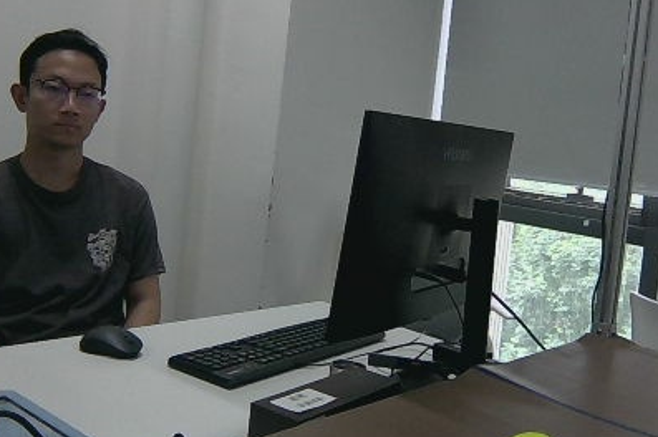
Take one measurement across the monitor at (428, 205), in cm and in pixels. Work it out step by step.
Actual size ~ 31.5 cm
Edge pixels: (409, 325), (443, 121)
Size in pixels = sqrt((443 - 409)**2 + (325 - 121)**2) = 207 px
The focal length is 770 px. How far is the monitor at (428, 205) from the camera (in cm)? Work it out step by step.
Distance from the camera = focal length * actual size / size in pixels = 770 * 31.5 / 207 = 117.2 cm
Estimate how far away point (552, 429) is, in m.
0.880
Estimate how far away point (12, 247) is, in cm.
155.8
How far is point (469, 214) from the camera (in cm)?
129.4
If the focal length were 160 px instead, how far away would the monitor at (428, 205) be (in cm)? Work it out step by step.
Distance from the camera = focal length * actual size / size in pixels = 160 * 31.5 / 207 = 24.3 cm
